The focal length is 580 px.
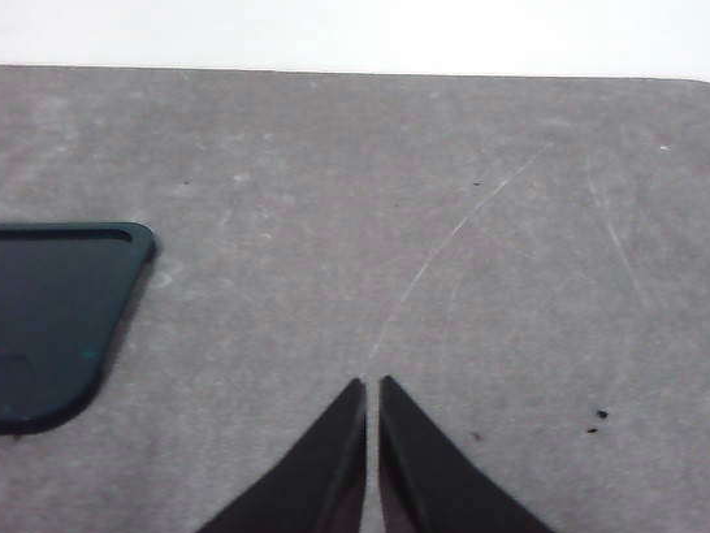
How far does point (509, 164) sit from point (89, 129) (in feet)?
1.209

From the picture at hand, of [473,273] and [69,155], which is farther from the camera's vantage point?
[69,155]

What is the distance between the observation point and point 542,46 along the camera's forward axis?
2.208ft

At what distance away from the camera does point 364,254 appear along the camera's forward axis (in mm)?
374

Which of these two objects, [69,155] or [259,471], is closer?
[259,471]

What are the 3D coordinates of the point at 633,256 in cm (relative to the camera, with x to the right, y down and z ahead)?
(18.3, -0.6, 38.1)

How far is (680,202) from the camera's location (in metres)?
0.445

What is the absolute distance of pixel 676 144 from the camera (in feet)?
1.773

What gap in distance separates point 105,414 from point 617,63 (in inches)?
26.37

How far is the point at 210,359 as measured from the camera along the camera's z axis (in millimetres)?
293

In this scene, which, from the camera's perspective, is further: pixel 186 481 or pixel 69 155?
pixel 69 155

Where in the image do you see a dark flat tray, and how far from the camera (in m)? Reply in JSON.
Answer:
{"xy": [21, 323], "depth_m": 0.306}

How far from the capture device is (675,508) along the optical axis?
230 millimetres

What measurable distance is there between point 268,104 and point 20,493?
0.445m

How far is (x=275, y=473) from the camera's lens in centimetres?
8.5

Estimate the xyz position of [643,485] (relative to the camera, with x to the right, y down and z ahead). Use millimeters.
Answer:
(117, 89, 238)

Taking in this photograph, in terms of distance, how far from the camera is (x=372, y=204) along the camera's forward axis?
0.429m

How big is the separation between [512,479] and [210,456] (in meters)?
0.125
